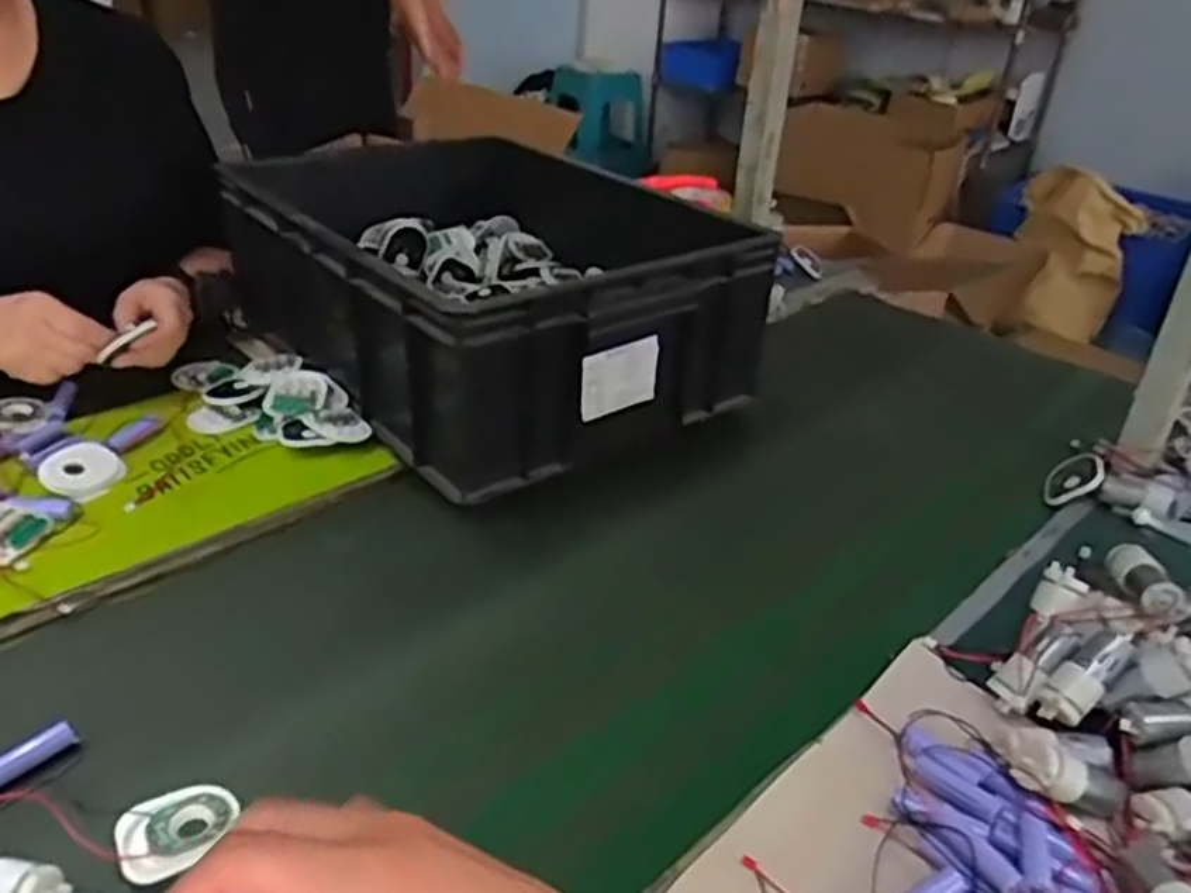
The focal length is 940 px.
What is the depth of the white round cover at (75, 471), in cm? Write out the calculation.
Edges: (35, 471), (126, 471)
Real size ≈ 7.2 cm
Size in the image = 126 − 35 = 91 px
Depth = focal length × real size / size in the image = 940 × 7.2 / 91 = 74.4 cm
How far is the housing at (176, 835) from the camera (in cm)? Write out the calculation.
Edges: (115, 853), (241, 807)
Real size ≈ 6.9 cm
Size in the image = √((241 − 115)² + (853 − 807)²) = 134 px
Depth = focal length × real size / size in the image = 940 × 6.9 / 134 = 48.4 cm
